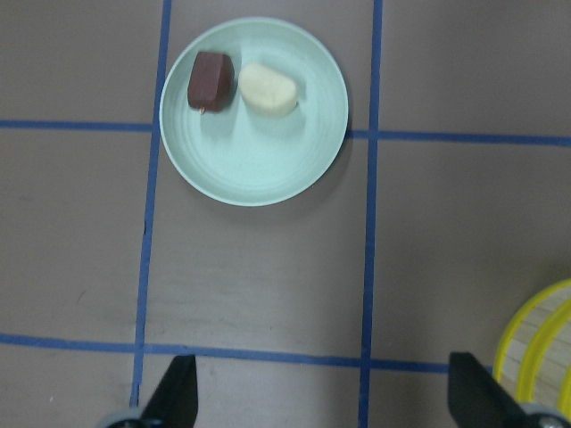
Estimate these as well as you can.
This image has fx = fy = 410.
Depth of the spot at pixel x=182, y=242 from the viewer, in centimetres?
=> about 45 centimetres
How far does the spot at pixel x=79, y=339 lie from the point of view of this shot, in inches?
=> about 18 inches
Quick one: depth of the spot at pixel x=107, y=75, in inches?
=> about 19 inches
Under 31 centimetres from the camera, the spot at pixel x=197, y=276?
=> no
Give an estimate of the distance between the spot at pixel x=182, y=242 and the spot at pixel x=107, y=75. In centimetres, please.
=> about 21 centimetres
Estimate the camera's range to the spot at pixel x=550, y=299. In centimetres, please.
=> about 40 centimetres
